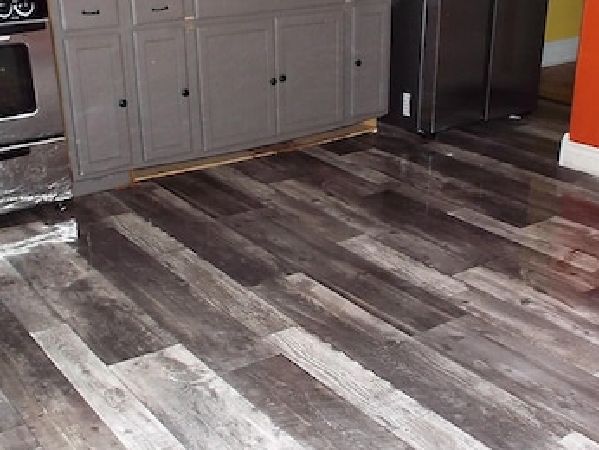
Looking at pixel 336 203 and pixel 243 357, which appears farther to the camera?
pixel 336 203

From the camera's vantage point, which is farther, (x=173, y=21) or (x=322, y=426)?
(x=173, y=21)

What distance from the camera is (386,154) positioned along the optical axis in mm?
4372

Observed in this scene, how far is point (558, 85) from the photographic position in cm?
567

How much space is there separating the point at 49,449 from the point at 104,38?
2.03 meters

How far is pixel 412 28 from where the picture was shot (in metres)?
4.50

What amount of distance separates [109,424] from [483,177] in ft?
7.86

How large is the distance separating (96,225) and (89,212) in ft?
0.57

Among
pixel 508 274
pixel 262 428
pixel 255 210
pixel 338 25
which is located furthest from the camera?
pixel 338 25

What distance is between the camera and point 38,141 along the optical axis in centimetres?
354

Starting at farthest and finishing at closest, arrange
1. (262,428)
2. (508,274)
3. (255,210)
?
(255,210), (508,274), (262,428)

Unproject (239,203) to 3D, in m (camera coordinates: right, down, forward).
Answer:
(-0.26, -0.09, 3.75)

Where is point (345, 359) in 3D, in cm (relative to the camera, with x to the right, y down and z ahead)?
(14, 40, 253)

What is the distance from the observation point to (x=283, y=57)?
4196 millimetres

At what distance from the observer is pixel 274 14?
4.09 m

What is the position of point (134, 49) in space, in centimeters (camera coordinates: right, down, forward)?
(-71, -76, 373)

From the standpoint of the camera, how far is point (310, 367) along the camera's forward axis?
249 centimetres

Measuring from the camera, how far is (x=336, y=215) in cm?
361

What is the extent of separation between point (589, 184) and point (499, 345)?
1.64m

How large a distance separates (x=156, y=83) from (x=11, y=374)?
68.7 inches

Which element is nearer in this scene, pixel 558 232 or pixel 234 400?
pixel 234 400

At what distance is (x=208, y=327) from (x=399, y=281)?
73 centimetres

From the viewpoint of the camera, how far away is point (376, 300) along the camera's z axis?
2.89 m
